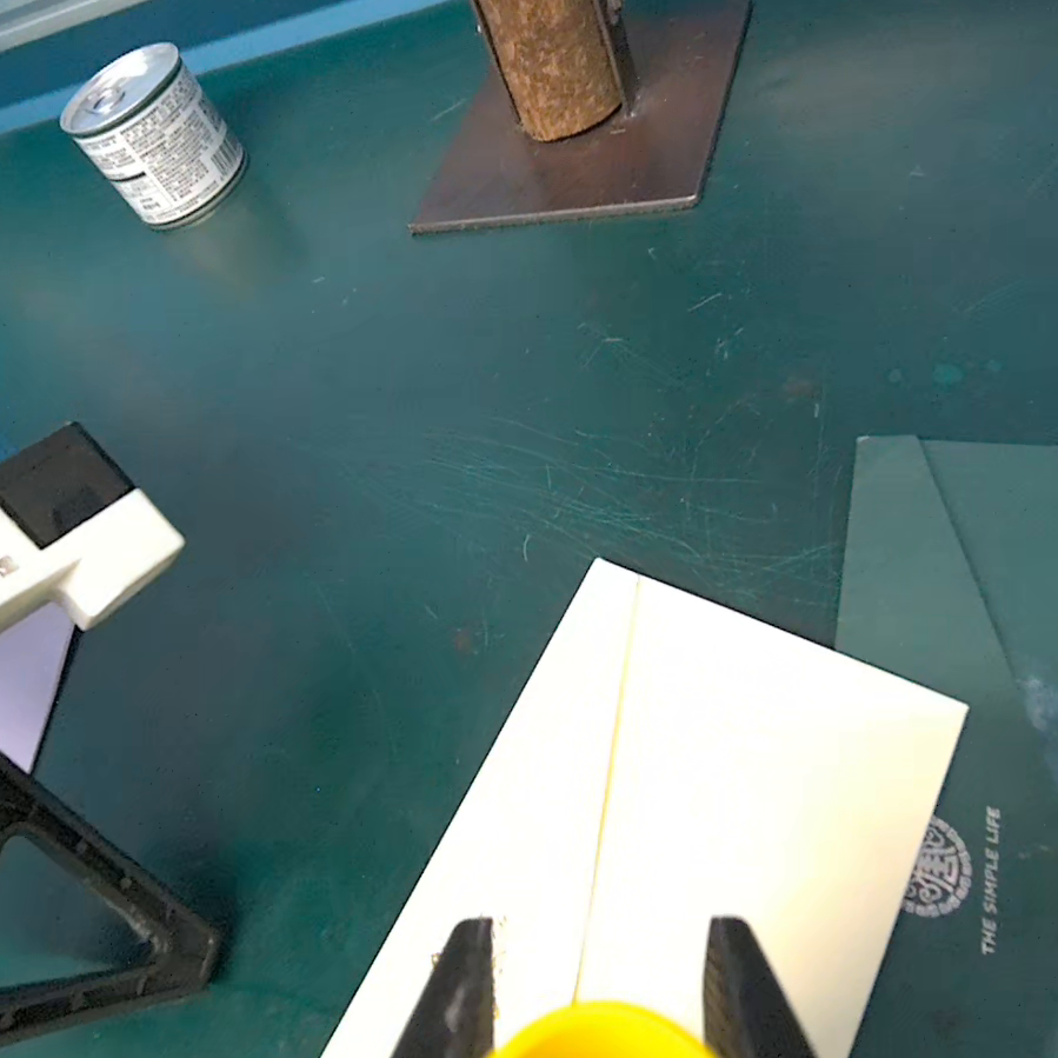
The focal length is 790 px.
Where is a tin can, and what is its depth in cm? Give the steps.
Location: (139, 118)
Endpoints: (109, 180), (204, 96)
Size in the image = √((204 - 109)² + (180 - 96)²) = 127 px
True size ≈ 7.1 cm
Depth = focal length × true size / size in the image = 790 × 7.1 / 127 = 44.2 cm
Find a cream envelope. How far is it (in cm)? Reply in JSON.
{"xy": [711, 770], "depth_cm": 21.3}
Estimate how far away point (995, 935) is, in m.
0.175
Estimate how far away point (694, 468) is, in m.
0.268
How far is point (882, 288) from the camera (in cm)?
28.5
